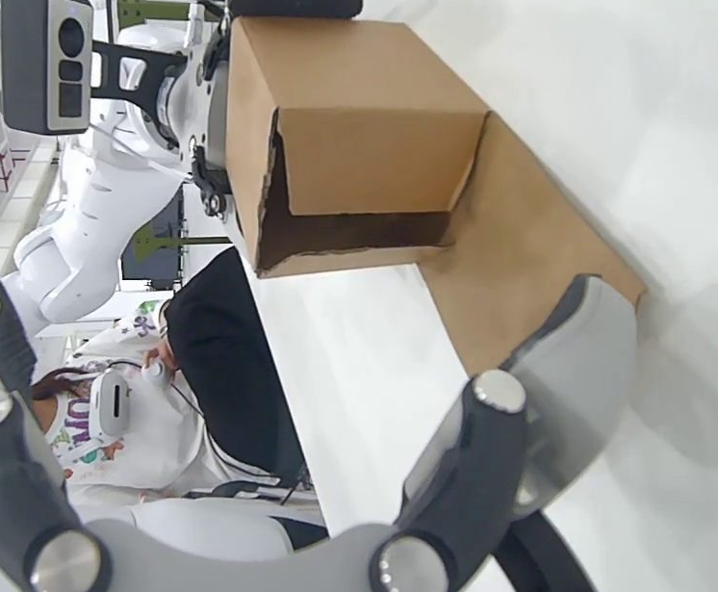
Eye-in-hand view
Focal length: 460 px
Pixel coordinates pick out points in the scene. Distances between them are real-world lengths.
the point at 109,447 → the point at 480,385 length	103.1 cm
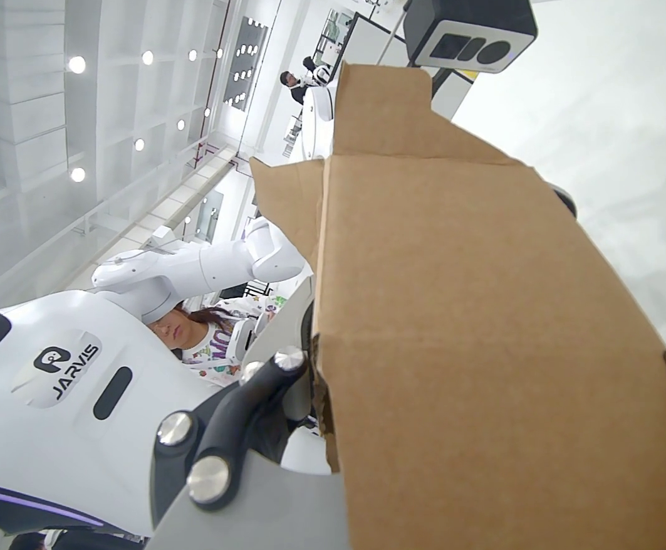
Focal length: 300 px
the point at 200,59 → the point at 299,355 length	728.5 cm
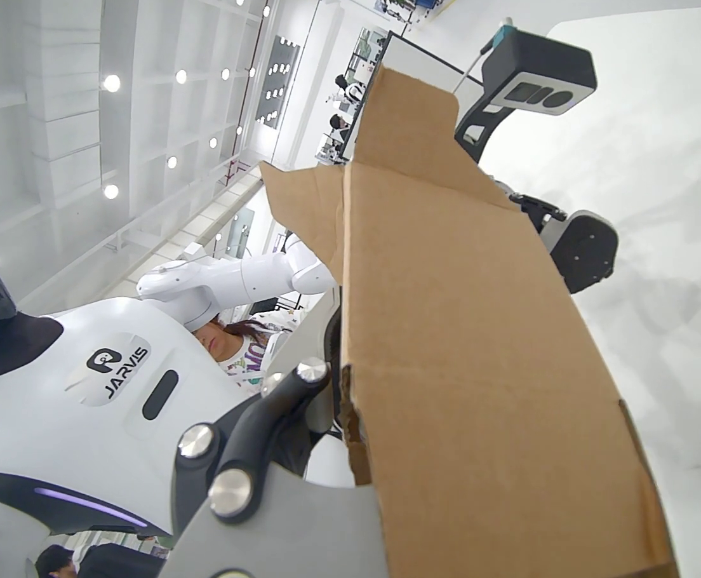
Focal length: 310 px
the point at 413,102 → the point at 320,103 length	656.2 cm
